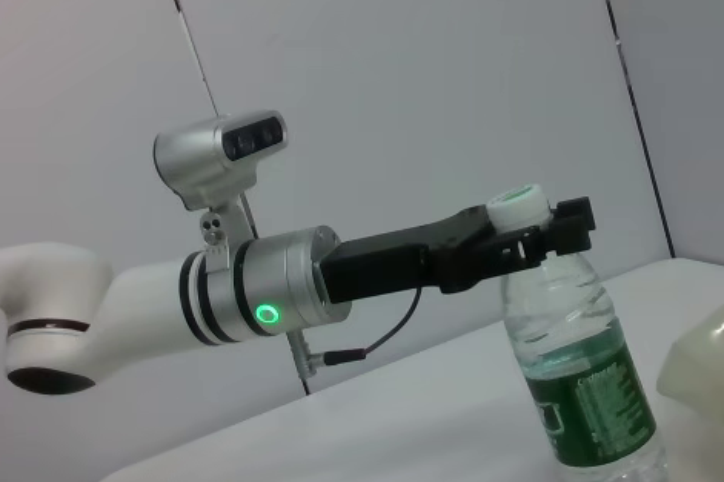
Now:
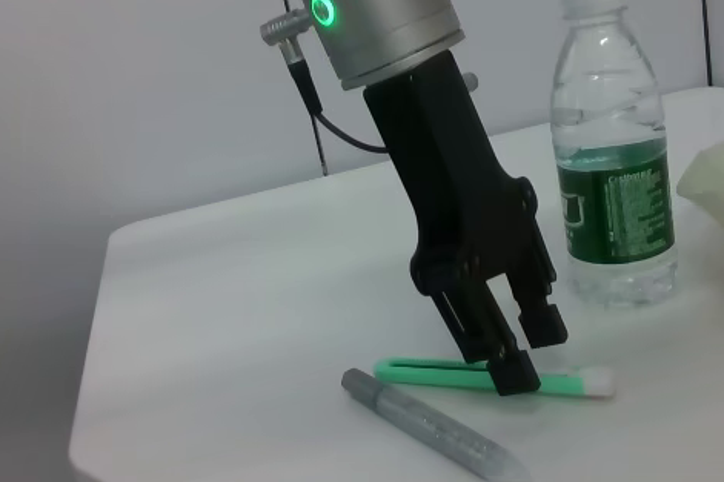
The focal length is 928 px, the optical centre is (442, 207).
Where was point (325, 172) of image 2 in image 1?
[307, 392]
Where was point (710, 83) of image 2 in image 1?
[673, 255]
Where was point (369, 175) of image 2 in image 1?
[352, 385]
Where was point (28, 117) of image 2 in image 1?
[3, 377]
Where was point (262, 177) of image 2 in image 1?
[243, 404]
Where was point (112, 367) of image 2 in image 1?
out of view
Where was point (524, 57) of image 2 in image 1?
hidden
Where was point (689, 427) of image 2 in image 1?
out of view
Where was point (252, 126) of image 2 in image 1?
[229, 354]
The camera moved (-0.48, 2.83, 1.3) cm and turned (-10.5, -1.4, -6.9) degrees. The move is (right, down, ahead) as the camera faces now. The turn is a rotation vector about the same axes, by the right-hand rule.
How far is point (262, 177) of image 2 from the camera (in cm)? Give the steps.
Match in image 1: (243, 404)
Lens distortion: small
With the camera's turn undone = (243, 404) rotated by (10.5, 1.4, 6.9) degrees = (259, 208)
Shift in y = 208 - 177 = 31 px
Pixels from centre = 208 - 207 = 1 px
Depth = (focal length × move down - pixels from centre × move ahead) / shift = (928 × 2.83 - 1 × 1.3) / 31 = (2626.24 - 1.3) / 31 = 2624.94 / 31 = 84.7 cm
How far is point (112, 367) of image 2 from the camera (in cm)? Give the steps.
Match in image 1: out of view, so can't triangulate
Estimated depth ≈ 55.1 cm
